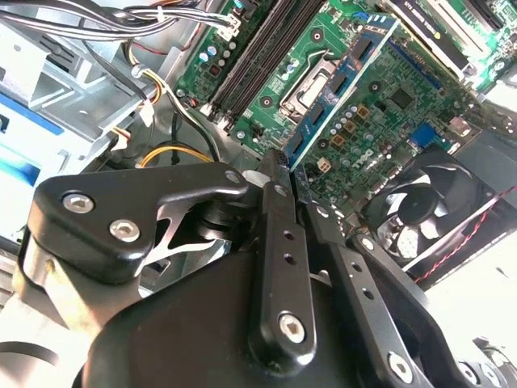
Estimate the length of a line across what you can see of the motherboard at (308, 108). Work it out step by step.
Real span ≈ 25.5 cm
Edges: (194, 108), (488, 108)
Apparent span = 488 − 194 = 294 px
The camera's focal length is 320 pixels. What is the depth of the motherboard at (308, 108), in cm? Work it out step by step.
Distance = focal length × real span / apparent span = 320 × 25.5 / 294 = 27.8 cm
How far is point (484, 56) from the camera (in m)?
0.29
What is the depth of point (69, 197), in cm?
7.7
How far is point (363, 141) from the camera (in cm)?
33.8
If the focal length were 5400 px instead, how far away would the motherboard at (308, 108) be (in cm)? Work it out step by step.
Distance = focal length × real span / apparent span = 5400 × 25.5 / 294 = 468.4 cm
